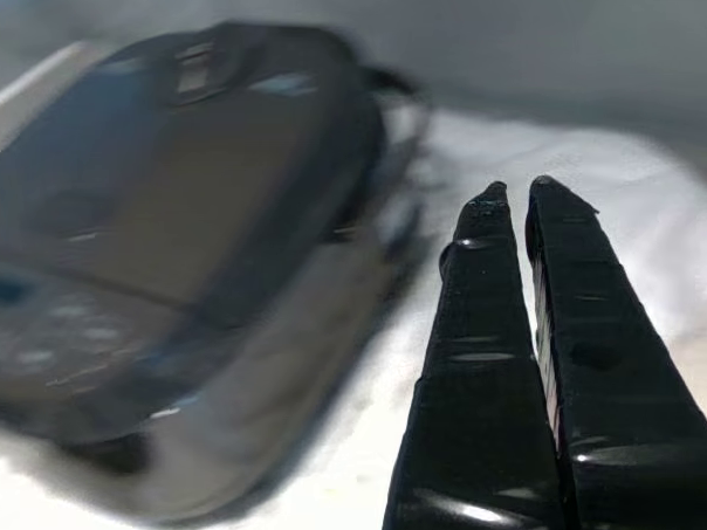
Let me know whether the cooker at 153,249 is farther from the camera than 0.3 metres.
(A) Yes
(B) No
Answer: A
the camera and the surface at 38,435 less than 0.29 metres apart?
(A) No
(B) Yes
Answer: A
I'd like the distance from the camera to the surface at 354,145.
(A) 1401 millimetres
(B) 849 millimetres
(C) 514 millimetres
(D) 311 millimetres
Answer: C
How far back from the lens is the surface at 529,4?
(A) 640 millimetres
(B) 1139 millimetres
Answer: A
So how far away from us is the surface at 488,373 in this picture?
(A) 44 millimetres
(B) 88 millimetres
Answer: B
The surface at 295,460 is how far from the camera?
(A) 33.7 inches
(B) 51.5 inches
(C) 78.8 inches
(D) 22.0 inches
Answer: D
